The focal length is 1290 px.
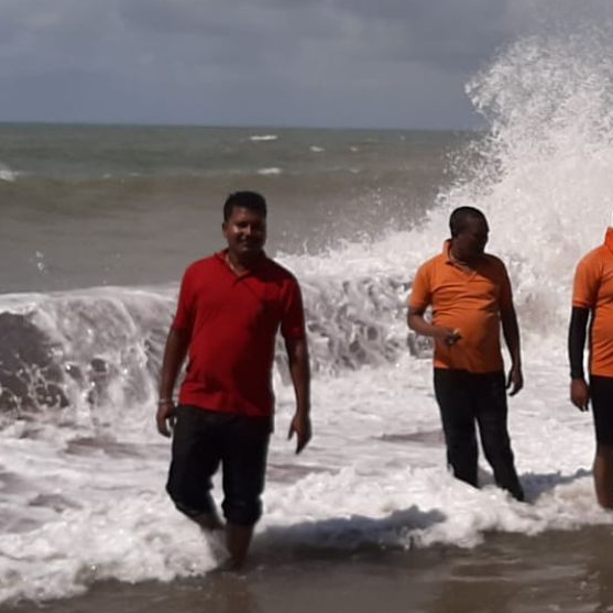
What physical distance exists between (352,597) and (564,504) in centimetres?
168

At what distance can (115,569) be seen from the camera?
17.3ft

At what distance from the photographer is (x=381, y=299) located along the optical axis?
1108 centimetres

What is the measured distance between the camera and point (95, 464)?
7.28 metres

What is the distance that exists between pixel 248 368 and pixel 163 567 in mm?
923

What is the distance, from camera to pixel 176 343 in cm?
509

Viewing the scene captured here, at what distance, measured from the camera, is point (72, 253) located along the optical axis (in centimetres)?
1976

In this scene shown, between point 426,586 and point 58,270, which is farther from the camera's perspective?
point 58,270

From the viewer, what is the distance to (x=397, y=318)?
1104 cm

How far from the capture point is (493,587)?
16.9ft

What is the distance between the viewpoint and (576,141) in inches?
640

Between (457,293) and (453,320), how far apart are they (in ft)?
0.45

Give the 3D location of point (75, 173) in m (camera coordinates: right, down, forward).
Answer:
(-6.77, -3.91, 38.17)

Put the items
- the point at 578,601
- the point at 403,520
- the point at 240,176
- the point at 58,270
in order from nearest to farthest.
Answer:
the point at 578,601 < the point at 403,520 < the point at 58,270 < the point at 240,176

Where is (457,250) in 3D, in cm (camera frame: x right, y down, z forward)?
(71, -26, 603)

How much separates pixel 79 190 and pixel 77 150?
23.0 metres

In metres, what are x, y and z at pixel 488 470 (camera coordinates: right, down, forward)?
(0.99, 0.89, 7.01)

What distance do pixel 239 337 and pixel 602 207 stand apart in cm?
1079

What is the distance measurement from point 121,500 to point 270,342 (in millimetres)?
1654

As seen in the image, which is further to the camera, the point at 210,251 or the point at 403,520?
the point at 210,251

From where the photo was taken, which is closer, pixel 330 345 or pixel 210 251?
pixel 330 345

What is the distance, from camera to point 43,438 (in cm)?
790

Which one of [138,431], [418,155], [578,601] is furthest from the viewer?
[418,155]
